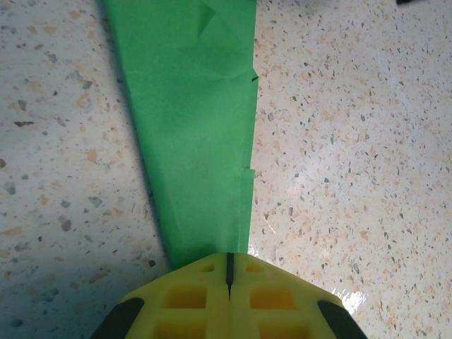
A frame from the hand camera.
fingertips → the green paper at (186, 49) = 8 cm.
